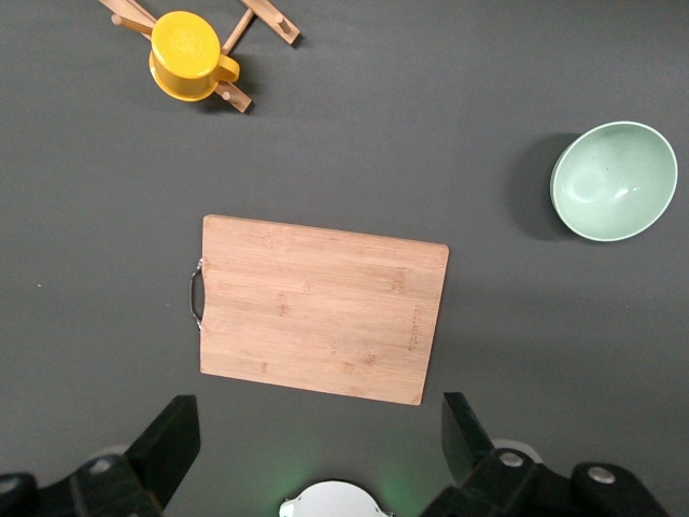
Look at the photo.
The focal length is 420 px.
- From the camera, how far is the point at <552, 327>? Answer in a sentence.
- The camera is 57.3 cm from the point at <552, 327>.
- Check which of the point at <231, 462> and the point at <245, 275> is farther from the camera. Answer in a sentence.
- The more distant is the point at <231, 462>.
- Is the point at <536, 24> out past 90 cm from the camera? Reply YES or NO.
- NO
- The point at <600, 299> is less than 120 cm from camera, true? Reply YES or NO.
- YES
